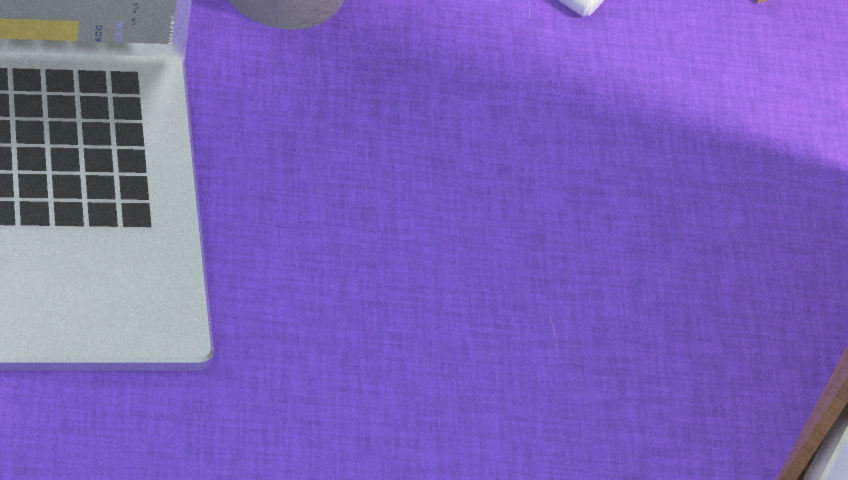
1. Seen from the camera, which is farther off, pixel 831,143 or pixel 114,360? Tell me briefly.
Of pixel 831,143 and pixel 114,360, the camera is farther from pixel 831,143.
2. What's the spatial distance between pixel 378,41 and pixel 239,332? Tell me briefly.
Going straight from pixel 378,41 to pixel 239,332 covers 0.24 m.
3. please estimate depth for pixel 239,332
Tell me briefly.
The camera is separated from pixel 239,332 by 1.42 m.
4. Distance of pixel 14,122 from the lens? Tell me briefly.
Looking through the camera, pixel 14,122 is about 1.46 m away.
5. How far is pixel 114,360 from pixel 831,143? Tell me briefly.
The real-world distance between pixel 114,360 and pixel 831,143 is approximately 0.49 m.
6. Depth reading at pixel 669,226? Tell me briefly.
Pixel 669,226 appears at a camera distance of 1.53 m.
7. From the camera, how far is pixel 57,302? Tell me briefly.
Relative to the camera, pixel 57,302 sits at a depth of 1.40 m.
